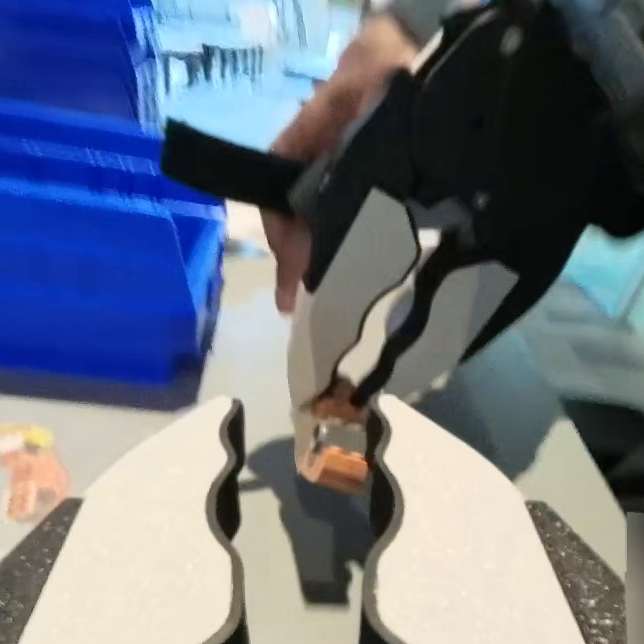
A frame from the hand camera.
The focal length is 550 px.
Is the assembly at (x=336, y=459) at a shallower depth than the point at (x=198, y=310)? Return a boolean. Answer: true
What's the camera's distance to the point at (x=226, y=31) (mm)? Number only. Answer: 5645
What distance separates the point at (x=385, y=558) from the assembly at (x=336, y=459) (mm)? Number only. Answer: 109
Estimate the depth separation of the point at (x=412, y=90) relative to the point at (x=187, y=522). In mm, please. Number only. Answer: 103
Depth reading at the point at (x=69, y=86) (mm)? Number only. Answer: 623
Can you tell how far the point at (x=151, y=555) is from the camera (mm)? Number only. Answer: 75
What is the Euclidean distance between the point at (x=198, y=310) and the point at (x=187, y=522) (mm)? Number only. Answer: 232
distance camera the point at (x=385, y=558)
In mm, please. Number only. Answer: 75
